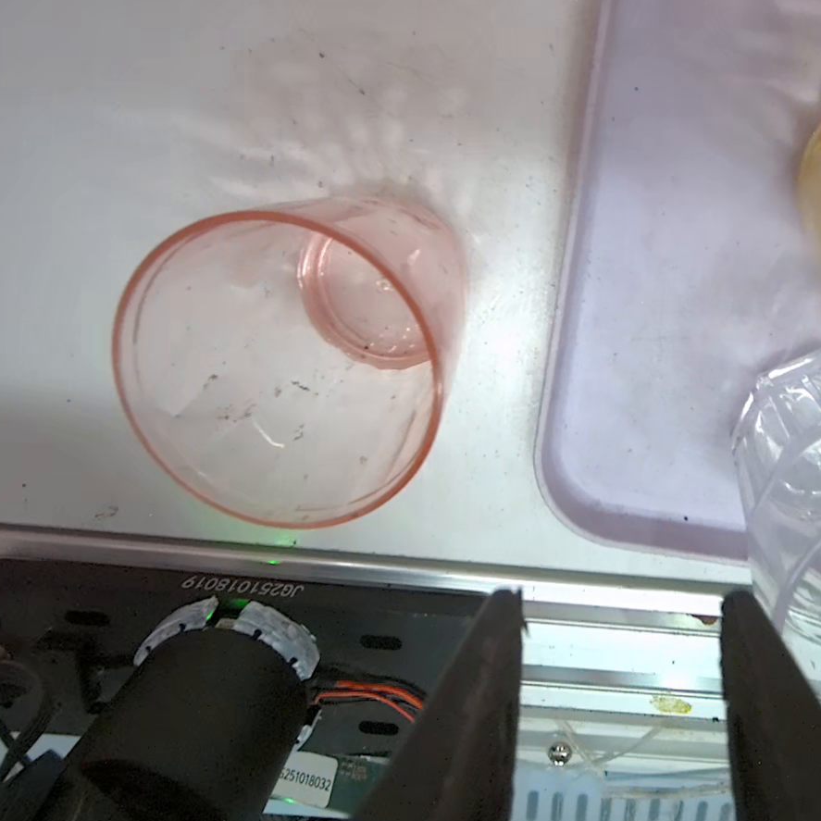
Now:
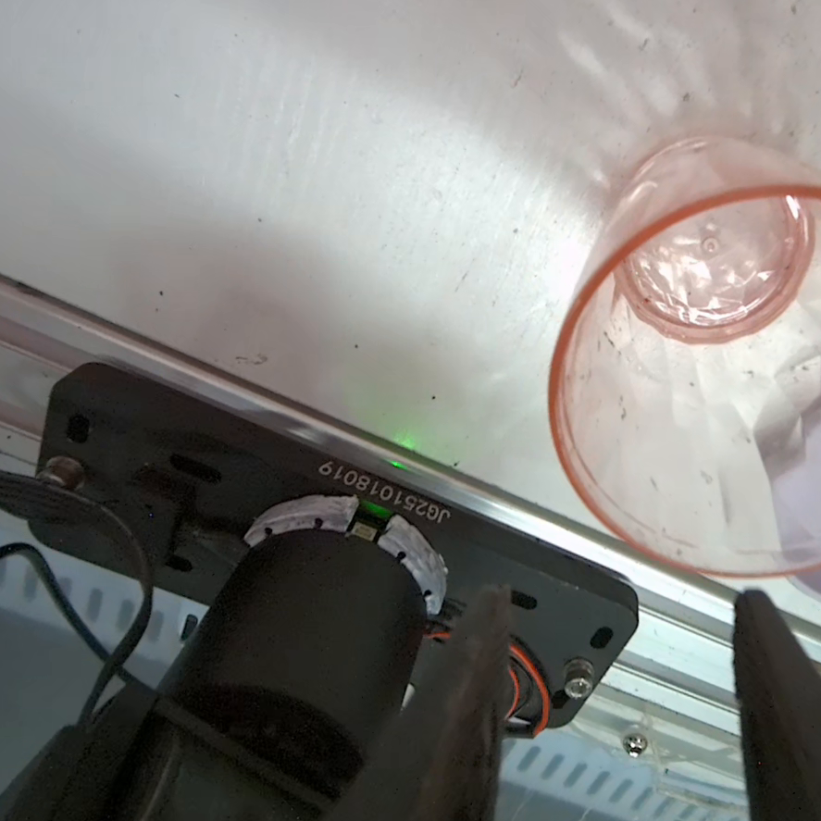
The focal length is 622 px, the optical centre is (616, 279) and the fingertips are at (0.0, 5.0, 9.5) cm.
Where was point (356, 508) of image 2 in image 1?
[216, 606]
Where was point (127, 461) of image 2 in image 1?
[34, 631]
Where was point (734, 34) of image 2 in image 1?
[330, 127]
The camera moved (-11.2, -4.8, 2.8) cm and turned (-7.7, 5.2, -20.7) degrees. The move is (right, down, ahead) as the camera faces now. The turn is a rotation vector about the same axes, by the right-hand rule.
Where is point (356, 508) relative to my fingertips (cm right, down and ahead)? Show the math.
In image 1: (216, 606)
Lens distortion: small
Without the rotation = (216, 606) rotated by (7.7, -5.2, 20.7) degrees = (73, 354)
Shift in x = 73 - 356 = -283 px
Pixels from centre = 73 - 616 = -543 px
Depth = (focal length × move right - pixels from centre × move ahead) / shift = (622 × (-11.2) - (-543) × 2.8) / (-283) = (-6966.4 - (-1520.4)) / (-283) = -5446 / (-283) = 19.2 cm
Right of the camera ≈ -8.1 cm
Down from the camera ≈ 6.7 cm
Offset = (right, down, depth) - fingertips = (-8.1, 6.7, 19.2) - (0.0, 5.0, 9.5) = (-8.1, 1.7, 9.7) cm
Between the fingers? no
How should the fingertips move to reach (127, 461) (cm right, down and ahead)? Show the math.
In image 1: (34, 631)
Lens distortion: small
Without the rotation = (34, 631) rotated by (7.7, -5.2, 20.7) degrees = (-132, 314)
Shift in x = -132 - 127 = -259 px
Pixels from centre = -132 - 616 = -748 px
Depth = (focal length × move right - pixels from centre × move ahead) / shift = (622 × (-11.2) - (-748) × 2.8) / (-259) = (-6966.4 - (-2094.4)) / (-259) = -4872 / (-259) = 18.8 cm
Right of the camera ≈ -14.8 cm
Down from the camera ≈ 5.2 cm
Offset = (right, down, depth) - fingertips = (-14.8, 5.2, 18.8) - (0.0, 5.0, 9.5) = (-14.8, 0.2, 9.3) cm
Between the fingers? no
